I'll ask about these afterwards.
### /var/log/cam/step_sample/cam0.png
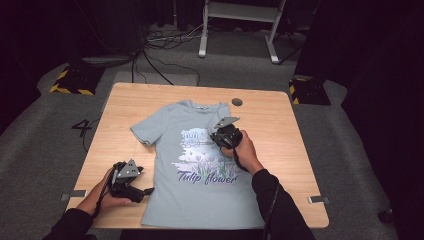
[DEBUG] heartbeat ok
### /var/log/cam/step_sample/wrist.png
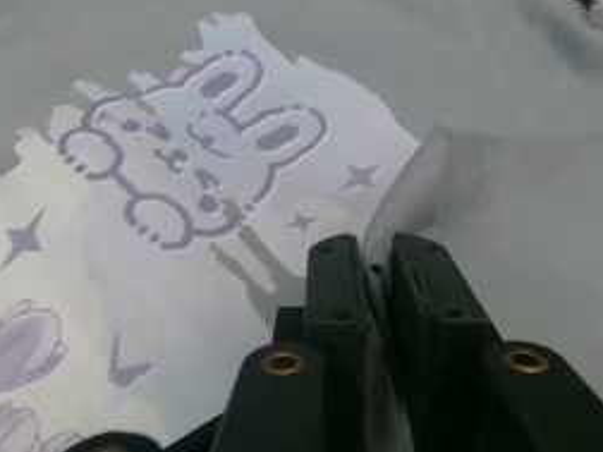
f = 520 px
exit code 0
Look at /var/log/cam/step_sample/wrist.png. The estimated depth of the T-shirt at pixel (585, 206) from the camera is 159 mm.
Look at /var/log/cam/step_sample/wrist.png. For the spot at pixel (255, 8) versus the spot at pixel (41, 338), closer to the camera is the spot at pixel (41, 338).
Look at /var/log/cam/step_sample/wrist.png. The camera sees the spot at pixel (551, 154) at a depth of 168 mm.
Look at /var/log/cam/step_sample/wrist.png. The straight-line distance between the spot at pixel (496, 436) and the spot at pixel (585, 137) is 144 mm.
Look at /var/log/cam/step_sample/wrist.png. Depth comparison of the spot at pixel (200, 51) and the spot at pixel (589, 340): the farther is the spot at pixel (200, 51).
